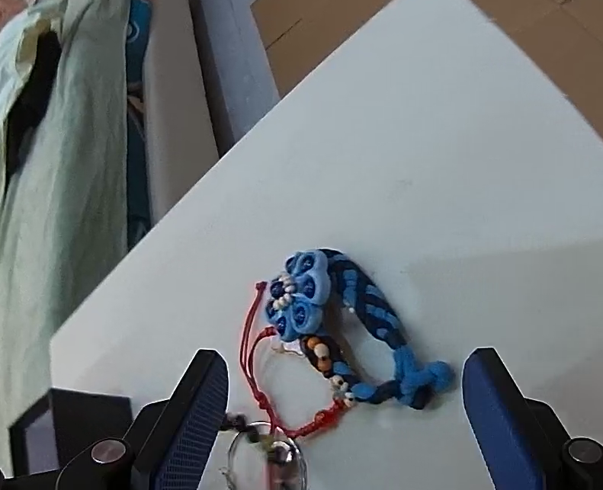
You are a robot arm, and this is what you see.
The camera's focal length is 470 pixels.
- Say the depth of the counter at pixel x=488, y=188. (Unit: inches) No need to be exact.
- Somewhere near 6in.
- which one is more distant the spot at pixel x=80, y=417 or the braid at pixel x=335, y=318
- Farther: the spot at pixel x=80, y=417
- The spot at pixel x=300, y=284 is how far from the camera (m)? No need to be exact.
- Approximately 0.18m.
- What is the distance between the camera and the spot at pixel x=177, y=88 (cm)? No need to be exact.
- Looks like 92cm.
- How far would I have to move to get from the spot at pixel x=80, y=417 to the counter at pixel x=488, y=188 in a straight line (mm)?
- 258mm
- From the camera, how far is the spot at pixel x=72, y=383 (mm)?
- Roughly 352mm from the viewpoint.
